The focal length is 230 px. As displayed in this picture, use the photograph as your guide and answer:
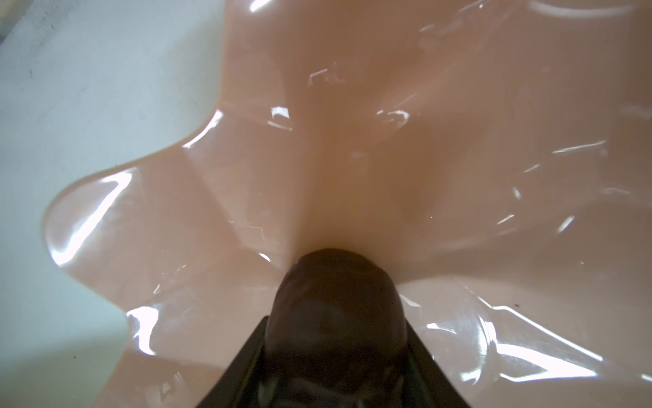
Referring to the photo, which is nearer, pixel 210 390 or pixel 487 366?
pixel 210 390

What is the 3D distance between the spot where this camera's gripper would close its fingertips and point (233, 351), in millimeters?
53

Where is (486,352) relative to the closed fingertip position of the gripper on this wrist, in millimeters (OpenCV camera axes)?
(68, 13, 6)

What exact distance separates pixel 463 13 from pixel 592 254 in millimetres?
79

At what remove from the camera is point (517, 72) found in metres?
0.06

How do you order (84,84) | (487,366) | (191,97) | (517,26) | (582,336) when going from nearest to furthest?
(517,26) → (582,336) → (487,366) → (191,97) → (84,84)

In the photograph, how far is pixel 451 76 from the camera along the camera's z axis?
0.07 metres

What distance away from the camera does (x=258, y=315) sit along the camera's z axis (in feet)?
0.35

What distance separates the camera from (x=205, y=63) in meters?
0.12

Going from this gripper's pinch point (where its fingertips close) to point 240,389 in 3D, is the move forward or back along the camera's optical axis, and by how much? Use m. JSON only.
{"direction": "back", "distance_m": 0.029}

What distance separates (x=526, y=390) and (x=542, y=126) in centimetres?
10.3

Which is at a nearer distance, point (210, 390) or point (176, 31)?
point (210, 390)

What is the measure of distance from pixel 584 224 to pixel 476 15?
0.07m

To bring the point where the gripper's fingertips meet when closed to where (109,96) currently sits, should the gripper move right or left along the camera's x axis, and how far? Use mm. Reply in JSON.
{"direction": "left", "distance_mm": 137}

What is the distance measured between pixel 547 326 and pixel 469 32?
4.05 inches

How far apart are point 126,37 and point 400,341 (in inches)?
7.79

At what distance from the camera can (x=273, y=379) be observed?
68 millimetres

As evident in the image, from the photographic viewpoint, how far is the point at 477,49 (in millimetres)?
63

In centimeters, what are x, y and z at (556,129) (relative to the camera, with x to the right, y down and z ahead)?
(6.4, -1.8, 6.5)

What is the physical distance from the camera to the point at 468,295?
3.88 inches

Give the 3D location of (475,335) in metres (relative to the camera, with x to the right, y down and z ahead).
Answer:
(0.062, 0.057, 0.101)

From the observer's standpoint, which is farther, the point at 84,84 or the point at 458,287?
the point at 84,84

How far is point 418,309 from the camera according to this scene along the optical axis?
0.11 m

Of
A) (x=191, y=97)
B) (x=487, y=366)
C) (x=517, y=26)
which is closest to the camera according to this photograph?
(x=517, y=26)

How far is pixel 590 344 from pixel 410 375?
0.235ft

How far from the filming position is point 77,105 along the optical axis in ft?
0.48

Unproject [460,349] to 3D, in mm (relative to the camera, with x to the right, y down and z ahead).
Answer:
(58, 65, 104)
